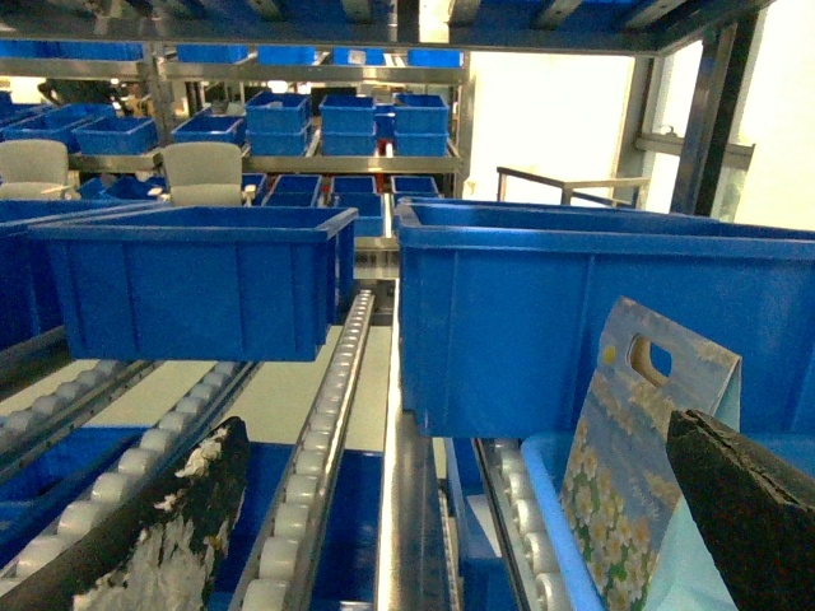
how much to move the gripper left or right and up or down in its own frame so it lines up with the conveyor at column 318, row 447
9.7cm left / 26.6cm down
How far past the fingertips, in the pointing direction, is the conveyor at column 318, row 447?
26.4cm
